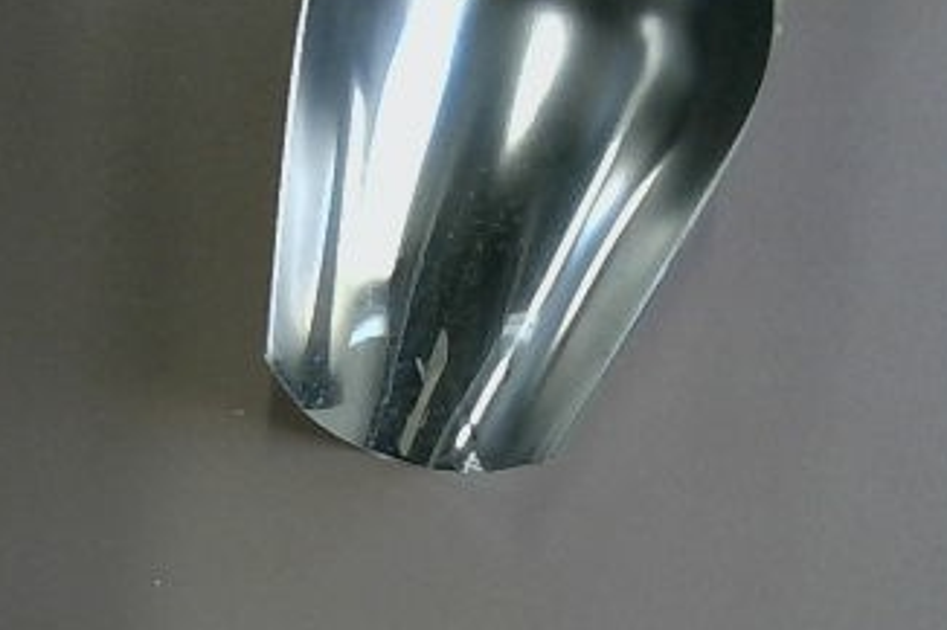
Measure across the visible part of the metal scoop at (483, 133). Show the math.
Real size ≈ 9.5 cm
Opposite edges: (286, 109), (724, 164)
Size in the image = √((724 − 286)² + (164 − 109)²) = 441 px
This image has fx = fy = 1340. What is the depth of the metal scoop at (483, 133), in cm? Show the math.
Depth = focal length × real size / size in the image = 1340 × 9.5 / 441 = 28.9 cm
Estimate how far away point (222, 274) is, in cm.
31.3
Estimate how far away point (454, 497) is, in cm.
32.0
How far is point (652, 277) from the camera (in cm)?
30.0
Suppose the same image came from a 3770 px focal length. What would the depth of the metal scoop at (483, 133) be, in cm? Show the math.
Depth = focal length × real size / size in the image = 3770 × 9.5 / 441 = 81.2 cm
